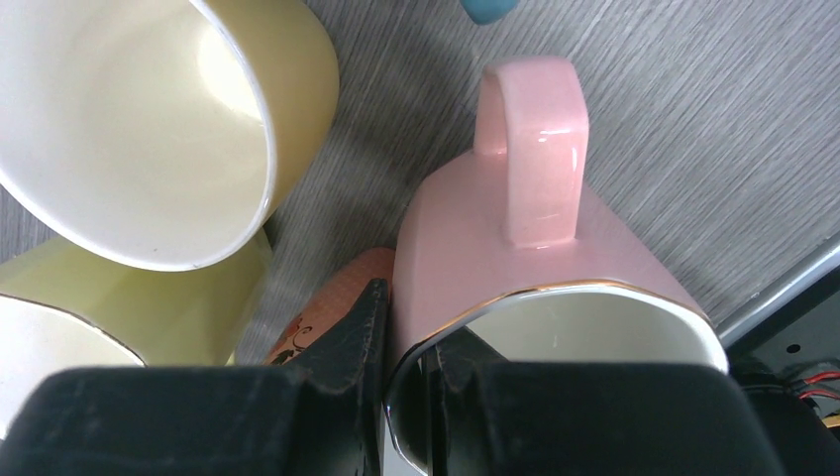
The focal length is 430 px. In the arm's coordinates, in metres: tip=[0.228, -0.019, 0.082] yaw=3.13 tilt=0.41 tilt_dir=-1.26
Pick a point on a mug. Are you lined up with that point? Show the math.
Mug: pixel (170, 96)
Where the gripper would land: (428, 209)
Offset right in the image ≈ -0.096 m
Offset up in the image ≈ 0.059 m
Image right, in the arm's axes = (cos(yaw), sin(yaw)) = (cos(3.13), sin(3.13)) = (-1.000, 0.012)
Image up, in the arm's axes = (-sin(yaw), cos(yaw)) = (-0.012, -1.000)
Move = offset right · image right + offset up · image up = -0.096 · (-1.000, 0.012) + 0.059 · (-0.012, -1.000) = (0.095, -0.060) m
Goal = tip + move = (0.228, -0.019) + (0.095, -0.060) = (0.323, -0.079) m
Distance to move = √(0.095² + (-0.060)²) = 0.112 m
Lined up (within 0.02 m)? 0.112 ≥ 0.02, so no
